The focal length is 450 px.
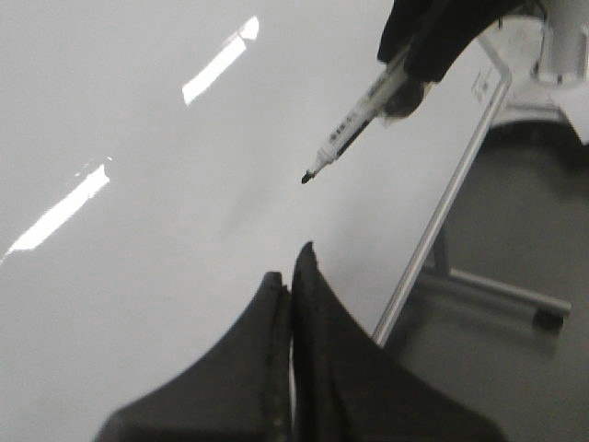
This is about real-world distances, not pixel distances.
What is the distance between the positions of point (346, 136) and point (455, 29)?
84 millimetres

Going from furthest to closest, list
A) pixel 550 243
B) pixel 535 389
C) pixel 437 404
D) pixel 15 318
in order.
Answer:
pixel 550 243, pixel 535 389, pixel 15 318, pixel 437 404

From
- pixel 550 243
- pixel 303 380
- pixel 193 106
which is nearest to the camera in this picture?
pixel 303 380

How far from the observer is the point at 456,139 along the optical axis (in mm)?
598

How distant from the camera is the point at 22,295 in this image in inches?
11.96

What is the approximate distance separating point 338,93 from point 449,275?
895mm

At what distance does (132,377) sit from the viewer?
1.085 ft

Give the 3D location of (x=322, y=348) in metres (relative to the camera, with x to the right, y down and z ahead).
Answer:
(0.005, 0.026, 0.080)

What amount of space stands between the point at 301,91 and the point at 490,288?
0.949 meters

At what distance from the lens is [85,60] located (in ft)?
1.153

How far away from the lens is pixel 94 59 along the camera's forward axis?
35.6 centimetres

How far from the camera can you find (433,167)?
22.13 inches

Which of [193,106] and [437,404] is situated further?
[193,106]

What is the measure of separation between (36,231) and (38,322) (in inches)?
2.43

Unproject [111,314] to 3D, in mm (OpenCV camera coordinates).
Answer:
(-134, 83, 331)

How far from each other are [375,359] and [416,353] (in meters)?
1.215

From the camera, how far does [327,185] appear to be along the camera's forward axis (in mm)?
462

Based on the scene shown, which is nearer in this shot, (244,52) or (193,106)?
(193,106)

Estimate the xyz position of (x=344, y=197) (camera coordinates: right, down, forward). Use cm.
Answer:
(5.2, -0.3, 47.2)

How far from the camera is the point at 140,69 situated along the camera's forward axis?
0.375 metres

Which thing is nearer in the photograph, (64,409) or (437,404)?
(437,404)

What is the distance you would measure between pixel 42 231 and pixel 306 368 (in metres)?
0.289

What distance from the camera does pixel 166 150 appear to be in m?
0.376
